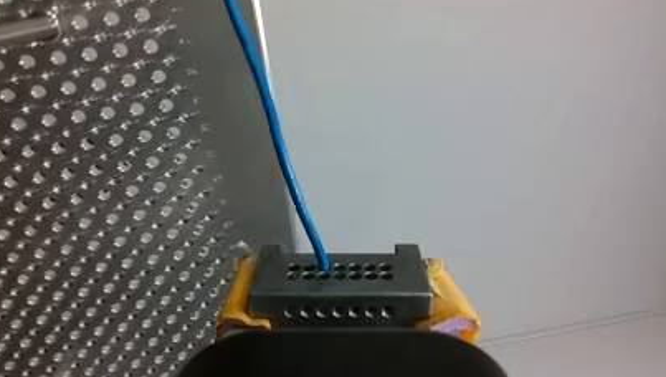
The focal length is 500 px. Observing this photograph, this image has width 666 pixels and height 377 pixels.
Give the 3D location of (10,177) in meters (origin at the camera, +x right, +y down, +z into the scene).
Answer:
(-0.231, -0.008, 0.358)

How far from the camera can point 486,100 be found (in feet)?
3.46

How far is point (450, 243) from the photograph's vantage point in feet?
3.96

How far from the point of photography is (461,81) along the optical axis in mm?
1009

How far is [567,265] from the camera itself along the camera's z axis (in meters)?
1.29

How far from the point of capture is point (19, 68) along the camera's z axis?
1.085ft

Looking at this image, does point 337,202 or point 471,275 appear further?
point 471,275

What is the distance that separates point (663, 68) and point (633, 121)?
12.5cm

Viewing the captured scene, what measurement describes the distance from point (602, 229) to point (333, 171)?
75.3cm

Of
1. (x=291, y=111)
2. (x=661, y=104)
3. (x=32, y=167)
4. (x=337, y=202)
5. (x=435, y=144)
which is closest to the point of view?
(x=32, y=167)

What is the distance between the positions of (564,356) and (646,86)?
2.222 feet

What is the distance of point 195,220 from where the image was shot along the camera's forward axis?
0.39m

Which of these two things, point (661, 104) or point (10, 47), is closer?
point (10, 47)

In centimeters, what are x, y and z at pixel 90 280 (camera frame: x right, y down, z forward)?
(-19.5, 7.4, 39.8)

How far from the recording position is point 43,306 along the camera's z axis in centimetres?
39.9

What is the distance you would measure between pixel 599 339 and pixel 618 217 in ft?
1.08

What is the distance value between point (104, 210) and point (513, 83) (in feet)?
2.96

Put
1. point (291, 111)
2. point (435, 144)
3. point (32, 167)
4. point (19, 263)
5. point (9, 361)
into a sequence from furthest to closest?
point (435, 144) > point (291, 111) > point (9, 361) > point (19, 263) > point (32, 167)

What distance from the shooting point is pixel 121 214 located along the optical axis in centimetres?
37.7

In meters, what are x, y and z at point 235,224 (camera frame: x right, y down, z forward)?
(-0.077, 0.028, 0.394)

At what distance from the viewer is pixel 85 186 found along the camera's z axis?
36.8 cm

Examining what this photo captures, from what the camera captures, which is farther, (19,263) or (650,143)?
(650,143)

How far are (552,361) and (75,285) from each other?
1.20 meters
